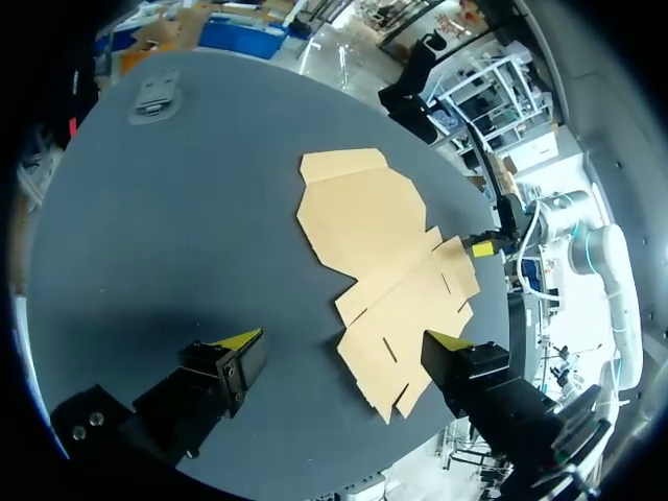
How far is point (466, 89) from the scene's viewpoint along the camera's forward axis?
1823 millimetres

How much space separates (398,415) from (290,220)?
31.4 cm

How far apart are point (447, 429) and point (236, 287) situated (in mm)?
2028

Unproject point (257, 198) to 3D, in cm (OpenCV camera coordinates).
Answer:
(-9.6, -6.6, 22.7)

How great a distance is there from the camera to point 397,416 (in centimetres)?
25.8

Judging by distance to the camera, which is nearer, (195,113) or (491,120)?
(195,113)

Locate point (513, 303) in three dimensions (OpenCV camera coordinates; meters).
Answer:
(0.940, 0.252, 0.935)

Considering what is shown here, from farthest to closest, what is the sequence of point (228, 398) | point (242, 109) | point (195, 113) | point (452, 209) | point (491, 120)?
1. point (491, 120)
2. point (452, 209)
3. point (242, 109)
4. point (195, 113)
5. point (228, 398)

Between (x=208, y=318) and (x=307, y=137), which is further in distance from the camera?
(x=307, y=137)

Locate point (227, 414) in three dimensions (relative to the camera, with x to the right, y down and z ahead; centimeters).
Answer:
(-4.4, 6.0, 5.9)

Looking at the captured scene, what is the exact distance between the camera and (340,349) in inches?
9.40

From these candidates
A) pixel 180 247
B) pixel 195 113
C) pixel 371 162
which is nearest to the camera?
pixel 180 247

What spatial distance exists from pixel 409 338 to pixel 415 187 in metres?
0.296

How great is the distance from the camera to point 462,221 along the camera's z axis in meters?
0.525

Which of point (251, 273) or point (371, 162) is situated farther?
point (371, 162)

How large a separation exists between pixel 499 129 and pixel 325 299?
3.688 meters

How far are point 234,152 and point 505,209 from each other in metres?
0.492

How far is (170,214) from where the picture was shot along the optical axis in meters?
0.167

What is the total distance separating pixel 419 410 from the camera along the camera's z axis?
284 mm

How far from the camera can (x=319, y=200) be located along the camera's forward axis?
0.275m

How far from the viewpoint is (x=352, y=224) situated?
0.969 feet

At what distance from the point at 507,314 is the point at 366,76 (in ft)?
9.399

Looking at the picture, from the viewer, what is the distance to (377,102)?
75.86 inches
